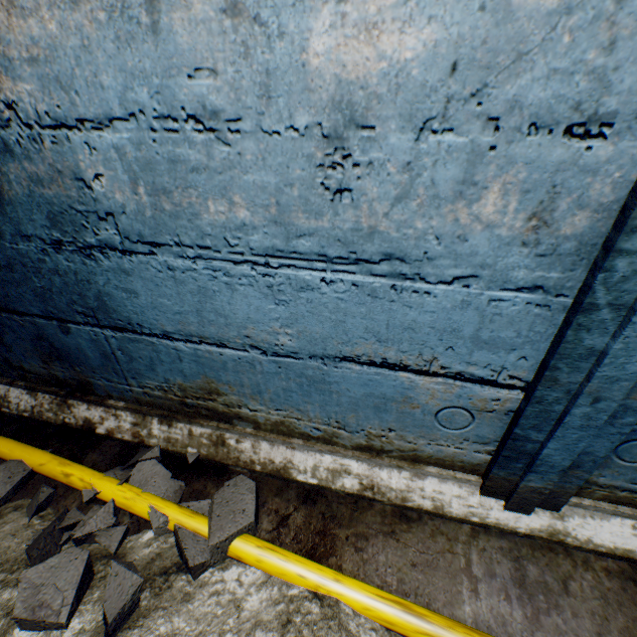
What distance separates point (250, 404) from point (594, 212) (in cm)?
116

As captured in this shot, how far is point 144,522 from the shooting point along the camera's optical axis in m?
1.22

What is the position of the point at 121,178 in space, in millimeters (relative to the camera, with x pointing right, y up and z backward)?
(-514, 364, -837)

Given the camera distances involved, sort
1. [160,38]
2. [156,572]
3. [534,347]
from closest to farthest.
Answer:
[160,38] < [534,347] < [156,572]

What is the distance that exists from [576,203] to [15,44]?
1.24 metres

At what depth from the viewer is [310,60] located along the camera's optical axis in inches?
23.8

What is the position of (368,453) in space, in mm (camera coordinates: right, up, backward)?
(195, -525, -1255)

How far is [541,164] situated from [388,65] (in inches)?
13.4

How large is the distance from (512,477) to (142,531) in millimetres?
1330

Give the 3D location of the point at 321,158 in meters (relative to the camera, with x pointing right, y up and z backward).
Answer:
(0.01, 0.35, -0.70)

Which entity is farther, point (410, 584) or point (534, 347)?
point (410, 584)

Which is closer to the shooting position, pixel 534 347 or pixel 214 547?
pixel 534 347

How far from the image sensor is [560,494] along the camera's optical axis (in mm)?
1074

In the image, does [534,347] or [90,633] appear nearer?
[534,347]

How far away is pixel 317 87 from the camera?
0.63 m

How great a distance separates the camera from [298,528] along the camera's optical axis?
3.92 feet

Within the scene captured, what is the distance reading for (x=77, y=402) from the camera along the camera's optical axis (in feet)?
5.01

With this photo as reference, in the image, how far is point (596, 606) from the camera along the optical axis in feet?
3.31

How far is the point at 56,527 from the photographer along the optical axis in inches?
44.9

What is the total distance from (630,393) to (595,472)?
0.40m

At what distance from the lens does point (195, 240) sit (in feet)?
2.92

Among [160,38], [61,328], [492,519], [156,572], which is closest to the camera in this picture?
[160,38]

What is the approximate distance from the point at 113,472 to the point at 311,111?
1515 millimetres
